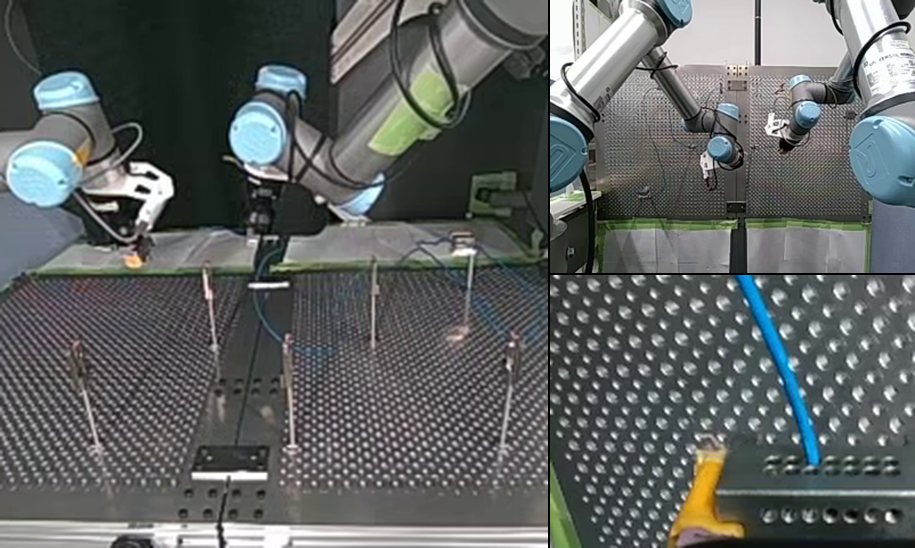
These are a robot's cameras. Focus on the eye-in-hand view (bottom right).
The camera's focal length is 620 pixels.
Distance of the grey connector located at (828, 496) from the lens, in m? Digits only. 0.111
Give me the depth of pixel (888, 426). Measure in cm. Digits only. 35.5
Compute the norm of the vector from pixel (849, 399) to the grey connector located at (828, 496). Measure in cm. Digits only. 25.8
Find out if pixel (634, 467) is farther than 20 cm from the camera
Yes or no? Yes
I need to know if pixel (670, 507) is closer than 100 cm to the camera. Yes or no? Yes
